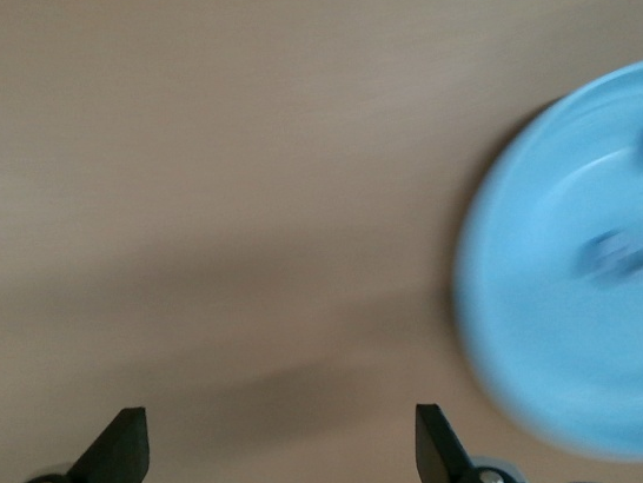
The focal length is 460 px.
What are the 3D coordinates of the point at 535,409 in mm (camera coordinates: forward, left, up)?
(234, -110, -86)

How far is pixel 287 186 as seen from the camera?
23.5 cm

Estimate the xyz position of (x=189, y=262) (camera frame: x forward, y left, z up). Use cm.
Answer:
(23.9, 7.0, -1.1)

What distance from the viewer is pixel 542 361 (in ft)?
0.79

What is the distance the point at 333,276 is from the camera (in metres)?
0.24

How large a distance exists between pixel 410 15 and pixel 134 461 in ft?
0.73

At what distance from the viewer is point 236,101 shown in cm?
22.9

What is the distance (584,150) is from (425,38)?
0.10 metres

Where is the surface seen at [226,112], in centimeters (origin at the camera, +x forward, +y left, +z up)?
(22.9, 4.8, 6.5)

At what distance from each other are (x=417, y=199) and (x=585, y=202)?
0.09 meters

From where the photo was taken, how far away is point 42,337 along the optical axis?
9.52 inches

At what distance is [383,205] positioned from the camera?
23.8 cm

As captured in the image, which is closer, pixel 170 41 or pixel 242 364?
pixel 170 41

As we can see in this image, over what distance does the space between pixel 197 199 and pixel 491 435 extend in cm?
20.9

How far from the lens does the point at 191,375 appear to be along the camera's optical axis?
0.25 metres

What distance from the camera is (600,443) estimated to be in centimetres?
23.8

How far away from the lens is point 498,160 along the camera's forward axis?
0.24 m

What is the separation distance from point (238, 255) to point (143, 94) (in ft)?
0.31

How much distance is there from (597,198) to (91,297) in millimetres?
271

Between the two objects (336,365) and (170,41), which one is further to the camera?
(336,365)
